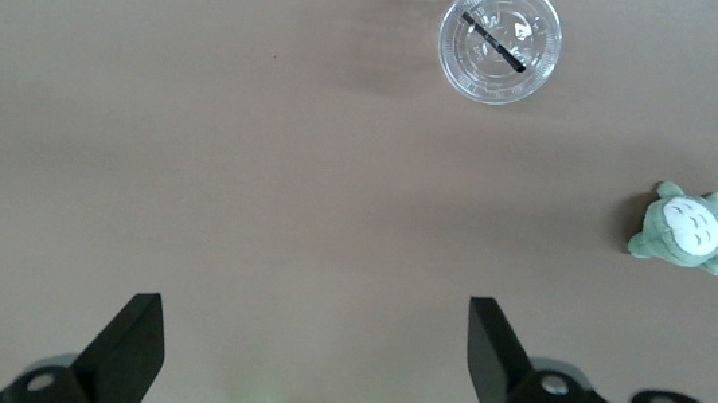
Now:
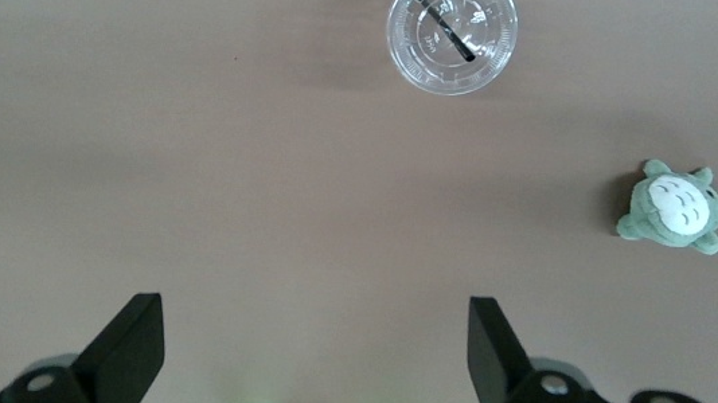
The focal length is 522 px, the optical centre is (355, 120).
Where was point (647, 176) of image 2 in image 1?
[661, 197]
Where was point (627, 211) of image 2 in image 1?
[639, 230]
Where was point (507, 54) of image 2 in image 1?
[549, 68]
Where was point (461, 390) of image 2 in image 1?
[465, 395]
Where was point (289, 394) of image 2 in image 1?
[296, 393]
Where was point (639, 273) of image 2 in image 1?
[646, 291]
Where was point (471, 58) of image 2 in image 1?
[521, 69]
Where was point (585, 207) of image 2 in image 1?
[599, 224]
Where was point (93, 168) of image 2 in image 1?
[123, 155]
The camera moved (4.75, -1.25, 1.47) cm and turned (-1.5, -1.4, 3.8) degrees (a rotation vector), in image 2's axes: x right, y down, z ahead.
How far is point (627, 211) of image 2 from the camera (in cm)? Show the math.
Same point in image 1: (639, 230)
Lens distortion: small
With the camera's turn undone = (639, 230) rotated by (1.5, 1.4, -3.8) degrees = (661, 198)
Parallax in x = 661 - 627 = 34 px
Pixels from centre = 661 - 355 = 306 px
Depth = (focal length * move right - pixels from centre * move ahead) / parallax = (522 * 4.75 - 306 * 1.47) / 34 = (2479.5 - 449.82) / 34 = 2029.68 / 34 = 59.7 cm
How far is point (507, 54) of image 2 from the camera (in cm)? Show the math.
Same point in image 1: (549, 68)
Lens distortion: small
With the camera's turn undone = (549, 68) rotated by (1.5, 1.4, -3.8) degrees = (560, 40)
Parallax in x = 560 - 507 = 53 px
Pixels from centre = 560 - 355 = 205 px
Depth = (focal length * move right - pixels from centre * move ahead) / parallax = (522 * 4.75 - 205 * 1.47) / 53 = (2479.5 - 301.35) / 53 = 2178.15 / 53 = 41.1 cm
